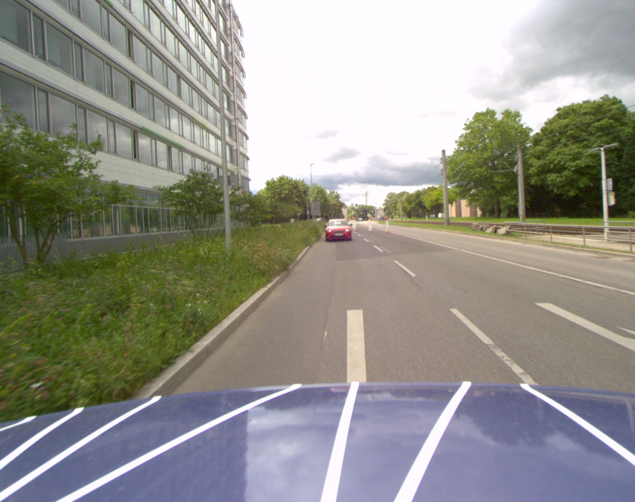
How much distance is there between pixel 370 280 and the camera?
29.5 feet

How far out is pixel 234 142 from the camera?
43097 millimetres

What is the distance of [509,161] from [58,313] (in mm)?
50548

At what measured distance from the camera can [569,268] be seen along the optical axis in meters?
9.01

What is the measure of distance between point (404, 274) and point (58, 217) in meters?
8.10

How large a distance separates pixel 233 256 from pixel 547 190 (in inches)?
1991

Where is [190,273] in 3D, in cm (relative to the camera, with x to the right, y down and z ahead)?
(-260, 43, 741)

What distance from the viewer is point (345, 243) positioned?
20477 mm

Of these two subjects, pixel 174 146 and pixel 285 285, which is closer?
pixel 285 285

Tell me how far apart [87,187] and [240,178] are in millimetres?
36449

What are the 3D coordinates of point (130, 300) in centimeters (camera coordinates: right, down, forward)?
(-254, 65, 503)

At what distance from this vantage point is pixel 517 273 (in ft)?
28.8

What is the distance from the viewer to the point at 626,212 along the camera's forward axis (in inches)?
1346

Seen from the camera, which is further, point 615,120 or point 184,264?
point 615,120

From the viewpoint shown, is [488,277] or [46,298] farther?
[488,277]

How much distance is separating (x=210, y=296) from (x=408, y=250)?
11.8 meters

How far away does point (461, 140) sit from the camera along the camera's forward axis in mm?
51829

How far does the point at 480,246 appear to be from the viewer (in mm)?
16138

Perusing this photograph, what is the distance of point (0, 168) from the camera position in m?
6.21

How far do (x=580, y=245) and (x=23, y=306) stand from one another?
1806 centimetres

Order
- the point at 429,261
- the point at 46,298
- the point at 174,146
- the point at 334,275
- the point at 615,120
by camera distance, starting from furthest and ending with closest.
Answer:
the point at 615,120
the point at 174,146
the point at 429,261
the point at 334,275
the point at 46,298

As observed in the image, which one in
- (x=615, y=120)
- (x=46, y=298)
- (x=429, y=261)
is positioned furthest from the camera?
(x=615, y=120)

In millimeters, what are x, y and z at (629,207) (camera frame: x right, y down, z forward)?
(34119, -4583, 31950)
